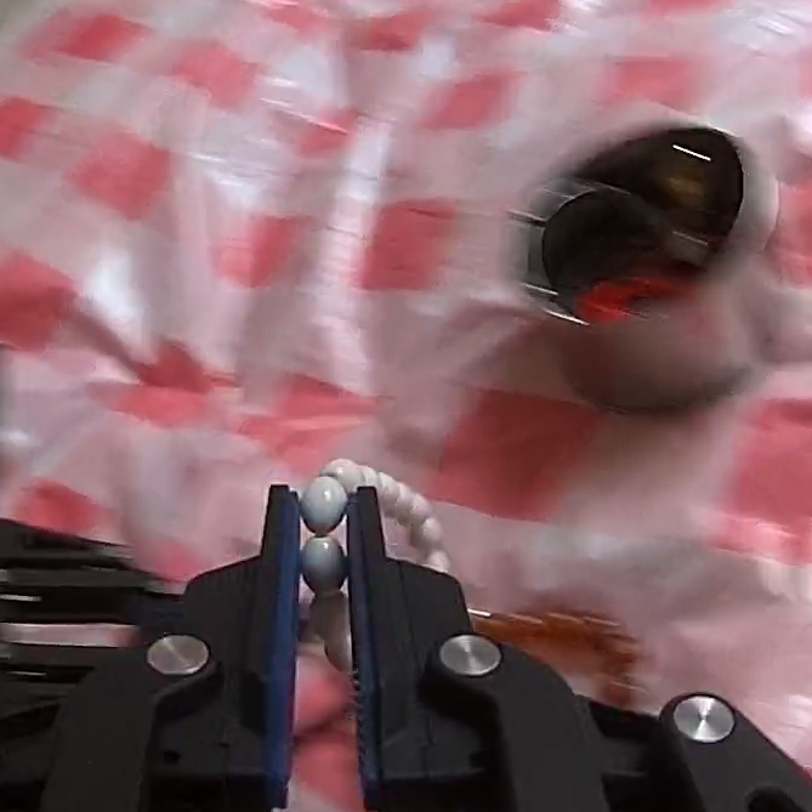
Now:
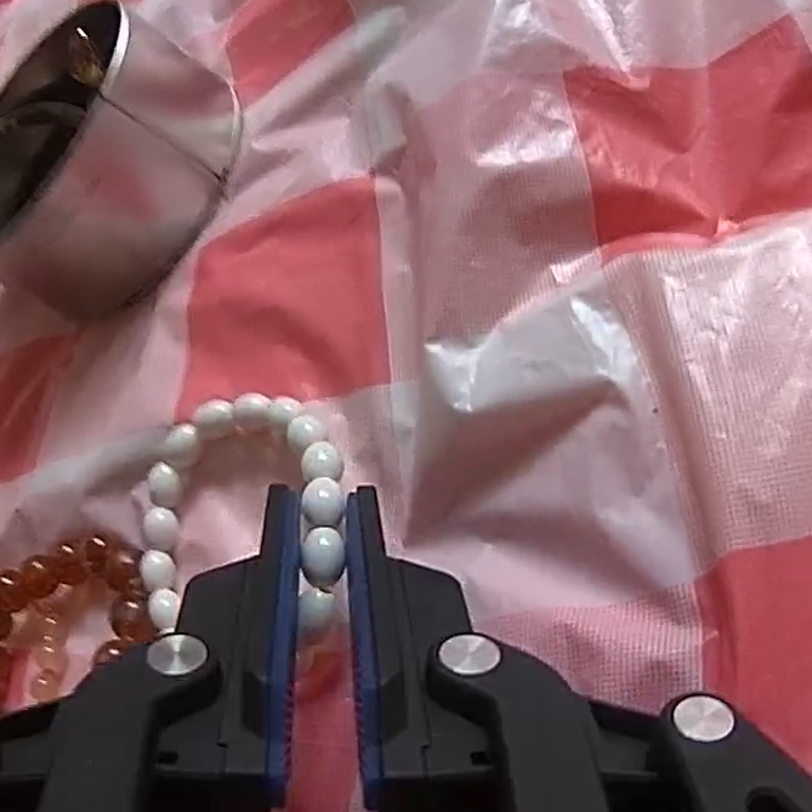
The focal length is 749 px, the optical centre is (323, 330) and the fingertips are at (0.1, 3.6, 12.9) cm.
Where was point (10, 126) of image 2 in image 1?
[584, 194]
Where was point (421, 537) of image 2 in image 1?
out of view
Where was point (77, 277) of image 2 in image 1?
[644, 377]
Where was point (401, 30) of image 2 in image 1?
out of view
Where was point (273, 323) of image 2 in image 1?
out of view
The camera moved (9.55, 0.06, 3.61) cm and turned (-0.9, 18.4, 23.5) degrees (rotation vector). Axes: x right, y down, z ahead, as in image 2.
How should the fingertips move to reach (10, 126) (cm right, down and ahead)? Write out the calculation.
Match in image 1: (584, 194)
Lens distortion: too large to triangulate
Depth by eye ≈ 25.2 cm
Right of the camera ≈ -11.6 cm
Down from the camera ≈ -7.5 cm
Offset = (right, down, depth) - fingertips = (-11.6, -7.5, 25.2) - (0.1, 3.6, 12.9) = (-11.7, -11.1, 12.3) cm
Between the fingers? no
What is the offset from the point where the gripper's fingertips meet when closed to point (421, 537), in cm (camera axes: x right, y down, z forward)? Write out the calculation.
Match in image 1: out of view, so can't triangulate
Depth by eye ≈ 11.8 cm
Right of the camera = (x - centre x) * depth / focal length = (421 - 323) * 11.8 / 749 = 1.5 cm
Down from the camera = (y - centre y) * depth / focal length = (537 - 330) * 11.8 / 749 = 3.3 cm
Offset = (right, down, depth) - fingertips = (1.5, 3.3, 11.8) - (0.1, 3.6, 12.9) = (1.4, -0.3, -1.1) cm
Between the fingers? yes
